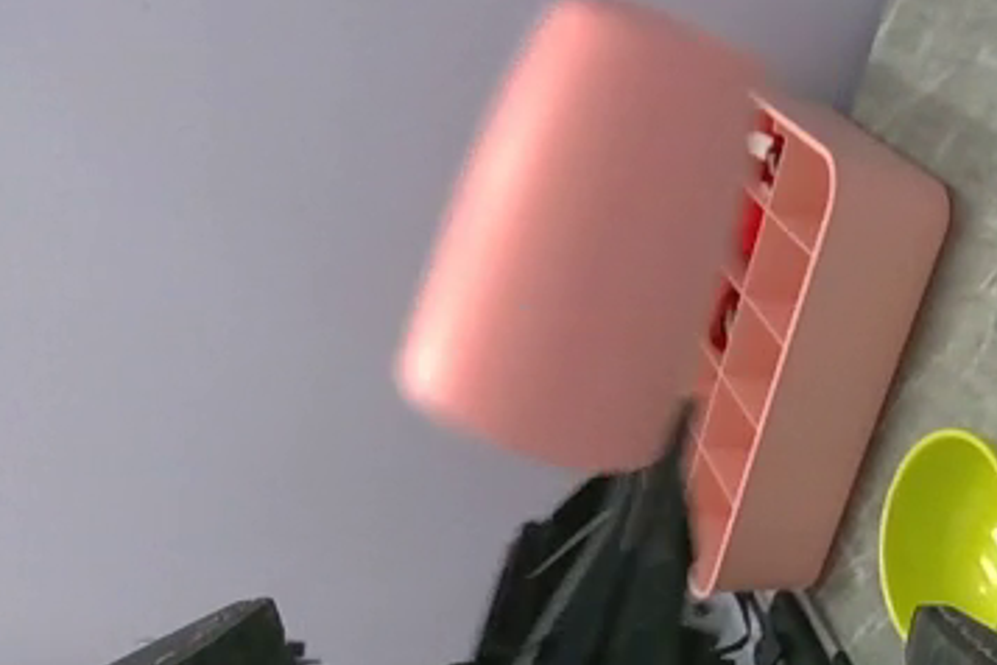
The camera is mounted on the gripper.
Input: The cup @ column 964, row 535 sits on which side of the fingers, left or right?
Output: Right.
Input: Ignoring left-right and up-down, how far ahead of the fingers along the tool axis is the cup @ column 964, row 535?
Output: Looks like 25.6 centimeters.
